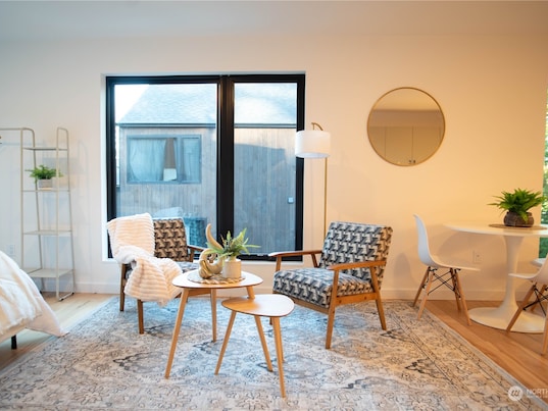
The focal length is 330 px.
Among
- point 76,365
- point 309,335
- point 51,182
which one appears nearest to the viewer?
point 76,365

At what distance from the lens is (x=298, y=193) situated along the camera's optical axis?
349cm

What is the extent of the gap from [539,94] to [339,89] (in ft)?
6.21

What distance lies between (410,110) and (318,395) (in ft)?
8.95

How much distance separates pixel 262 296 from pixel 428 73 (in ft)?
9.03

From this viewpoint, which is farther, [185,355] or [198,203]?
[198,203]

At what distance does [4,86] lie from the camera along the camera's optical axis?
10.8 ft

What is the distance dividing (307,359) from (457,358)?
3.16 feet

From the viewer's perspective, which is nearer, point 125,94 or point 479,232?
point 479,232

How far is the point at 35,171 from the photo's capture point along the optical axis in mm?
3025

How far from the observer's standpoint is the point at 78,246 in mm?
3383

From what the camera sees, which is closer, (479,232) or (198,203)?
(479,232)

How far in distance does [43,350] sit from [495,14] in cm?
440

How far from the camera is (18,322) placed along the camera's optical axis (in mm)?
1908

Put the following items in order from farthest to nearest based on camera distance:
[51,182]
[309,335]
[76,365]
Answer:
[51,182]
[309,335]
[76,365]

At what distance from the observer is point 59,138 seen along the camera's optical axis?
330 centimetres

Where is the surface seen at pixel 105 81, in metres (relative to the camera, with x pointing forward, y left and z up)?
(3.41, 1.77, 1.31)

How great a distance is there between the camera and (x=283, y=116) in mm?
3503

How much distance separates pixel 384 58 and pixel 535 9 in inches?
47.7

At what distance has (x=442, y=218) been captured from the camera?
3414 millimetres

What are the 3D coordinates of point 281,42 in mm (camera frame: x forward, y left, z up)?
(3290, -65, 1603)

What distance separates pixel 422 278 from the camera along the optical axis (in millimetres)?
3289

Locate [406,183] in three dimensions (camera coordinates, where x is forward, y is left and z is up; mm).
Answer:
(3390, -1305, 223)
